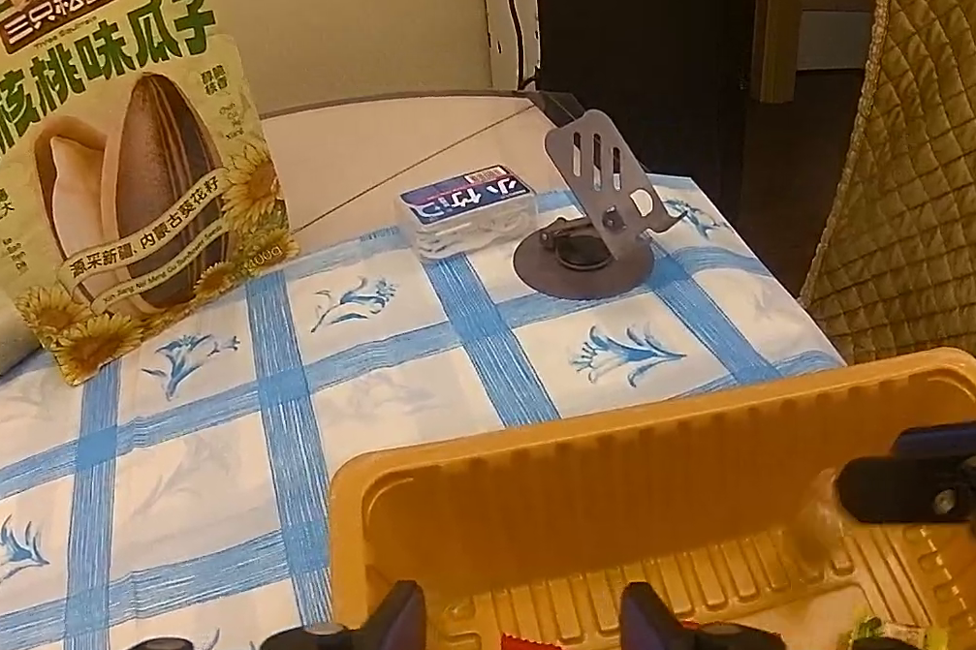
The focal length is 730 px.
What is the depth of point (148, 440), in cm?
36.8
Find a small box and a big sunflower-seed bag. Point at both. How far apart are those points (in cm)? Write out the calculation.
Small box: pixel (467, 211), depth ≈ 44.8 cm
Big sunflower-seed bag: pixel (99, 177), depth ≈ 35.1 cm
Difference across the image ≈ 21.1 cm
Depth difference = 44.8 − 35.1 = 9.7 cm
Distance = √(difference across the image² + depth difference²) = √(21.1² + 9.7²) = 23.2 cm
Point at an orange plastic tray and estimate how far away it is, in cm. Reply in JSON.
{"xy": [739, 429], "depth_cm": 27.0}
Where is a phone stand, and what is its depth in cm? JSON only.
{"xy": [593, 216], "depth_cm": 39.1}
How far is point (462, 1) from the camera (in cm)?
97.8
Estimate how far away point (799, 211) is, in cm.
191.7
